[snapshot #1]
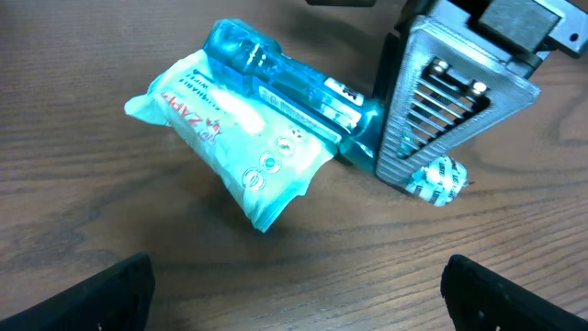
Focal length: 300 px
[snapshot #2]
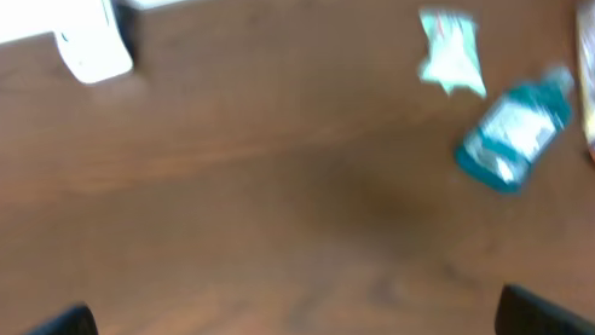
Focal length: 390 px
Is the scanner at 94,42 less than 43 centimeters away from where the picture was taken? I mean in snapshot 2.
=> No.
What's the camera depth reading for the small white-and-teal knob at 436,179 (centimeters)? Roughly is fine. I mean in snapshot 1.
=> 17 centimeters.
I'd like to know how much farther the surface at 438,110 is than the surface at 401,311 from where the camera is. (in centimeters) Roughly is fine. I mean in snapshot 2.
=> 12 centimeters.
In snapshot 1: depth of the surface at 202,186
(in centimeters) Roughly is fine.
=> 20 centimeters.
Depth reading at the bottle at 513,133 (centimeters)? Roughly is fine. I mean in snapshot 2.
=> 44 centimeters.
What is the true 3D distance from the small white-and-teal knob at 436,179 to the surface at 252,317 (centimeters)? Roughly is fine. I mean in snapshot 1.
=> 14 centimeters.
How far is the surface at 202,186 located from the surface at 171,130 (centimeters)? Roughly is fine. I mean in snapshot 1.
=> 5 centimeters.
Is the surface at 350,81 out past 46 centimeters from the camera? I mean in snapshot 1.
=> No.
